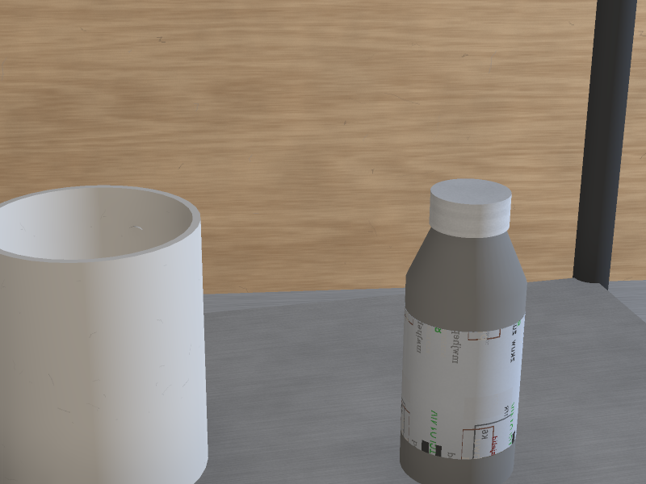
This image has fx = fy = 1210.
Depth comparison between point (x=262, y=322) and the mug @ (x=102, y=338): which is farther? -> point (x=262, y=322)
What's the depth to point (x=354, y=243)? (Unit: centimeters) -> 101.4
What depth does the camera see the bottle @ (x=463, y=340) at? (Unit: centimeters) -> 44.8
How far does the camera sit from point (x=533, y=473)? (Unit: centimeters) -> 48.4
